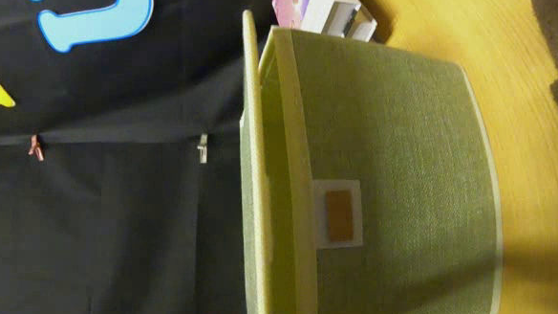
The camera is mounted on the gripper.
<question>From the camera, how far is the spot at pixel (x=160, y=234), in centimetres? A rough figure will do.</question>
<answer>100 centimetres from the camera.</answer>
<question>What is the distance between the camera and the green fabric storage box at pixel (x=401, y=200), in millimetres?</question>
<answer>Depth: 185 millimetres.</answer>
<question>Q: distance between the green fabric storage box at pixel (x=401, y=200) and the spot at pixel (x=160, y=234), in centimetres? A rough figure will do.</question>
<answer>Approximately 98 centimetres.</answer>
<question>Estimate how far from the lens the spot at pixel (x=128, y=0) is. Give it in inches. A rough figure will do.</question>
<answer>23 inches, roughly.</answer>
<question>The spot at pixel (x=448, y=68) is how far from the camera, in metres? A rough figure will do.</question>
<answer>About 0.24 metres from the camera.</answer>
